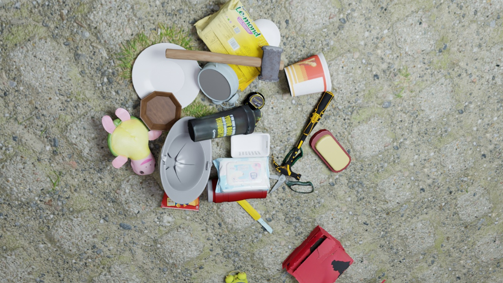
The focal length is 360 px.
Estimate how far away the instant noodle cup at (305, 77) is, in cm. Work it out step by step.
Edge pixels: (288, 81), (329, 70)
Physical span across the line of sight ≈ 13.3 cm
Span in pixels = √((329 - 288)² + (81 - 70)²) = 42 px
Depth = focal length × physical span / span in pixels = 360 × 13.3 / 42 = 114.0 cm
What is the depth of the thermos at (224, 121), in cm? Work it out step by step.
Edge pixels: (187, 127), (261, 117)
Physical span across the line of sight ≈ 23.1 cm
Span in pixels = √((261 - 187)² + (127 - 117)²) = 75 px
Depth = focal length × physical span / span in pixels = 360 × 23.1 / 75 = 110.9 cm
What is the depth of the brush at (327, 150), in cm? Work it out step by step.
Edge pixels: (314, 132), (345, 168)
Physical span across the line of sight ≈ 16.5 cm
Span in pixels = √((345 - 314)² + (168 - 132)²) = 48 px
Depth = focal length × physical span / span in pixels = 360 × 16.5 / 48 = 123.8 cm
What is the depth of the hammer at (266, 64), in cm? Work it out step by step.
Edge pixels: (165, 57), (280, 57)
Physical span across the line of sight ≈ 32.0 cm
Span in pixels = 280 - 165 = 115 px
Depth = focal length × physical span / span in pixels = 360 × 32.0 / 115 = 100.2 cm
